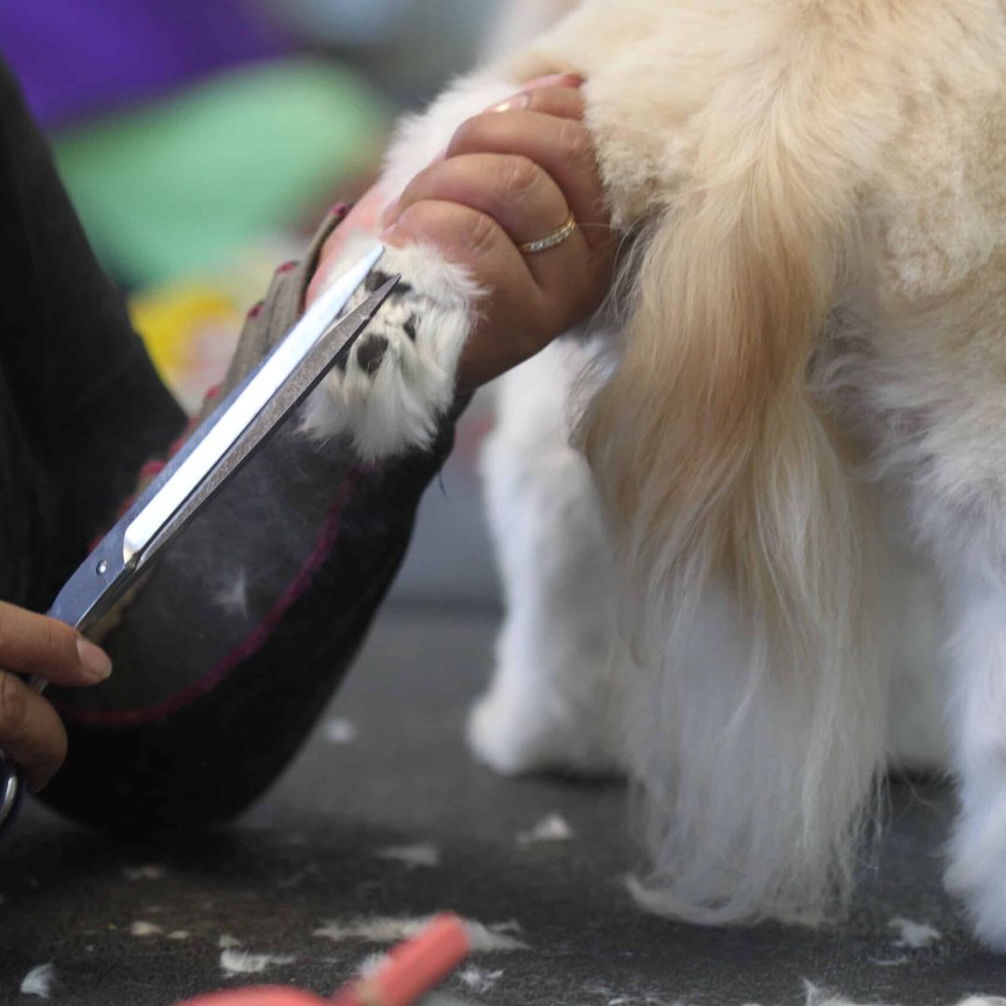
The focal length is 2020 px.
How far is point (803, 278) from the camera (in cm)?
54.9
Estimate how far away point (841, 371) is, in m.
0.575
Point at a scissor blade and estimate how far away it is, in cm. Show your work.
Location: (124, 557)
Opposite edges: (61, 618), (395, 277)
Size in pixels = √((395 - 61)² + (618 - 277)²) = 477 px
Real size ≈ 13.0 cm
Distance from the camera = focal length · real size / size in pixels = 2020 · 13.0 / 477 = 55.1 cm
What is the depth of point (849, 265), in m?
0.557
